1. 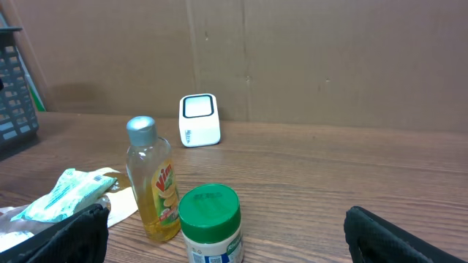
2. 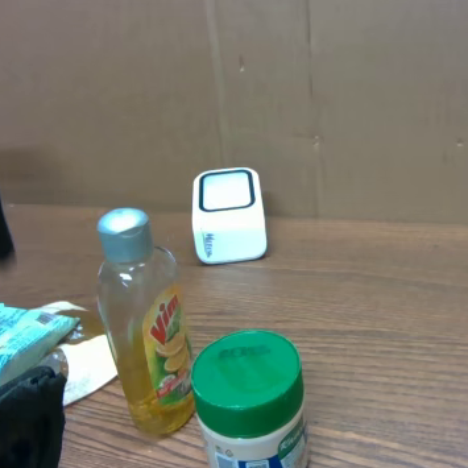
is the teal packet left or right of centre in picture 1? left
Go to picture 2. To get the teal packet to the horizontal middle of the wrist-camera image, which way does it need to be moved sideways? right
